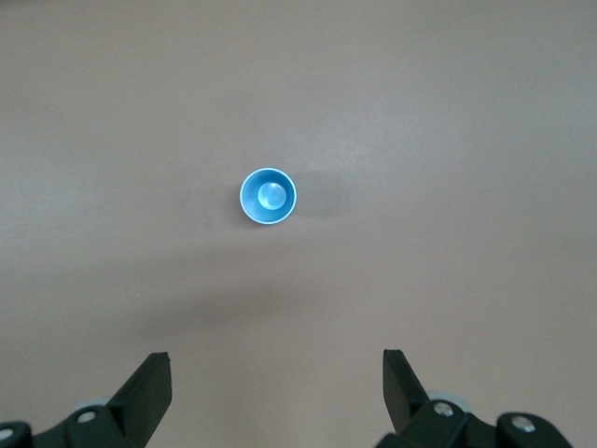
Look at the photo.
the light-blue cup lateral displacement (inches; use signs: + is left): 1.5
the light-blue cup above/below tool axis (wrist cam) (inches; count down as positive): -2.5
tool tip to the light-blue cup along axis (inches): 17.3
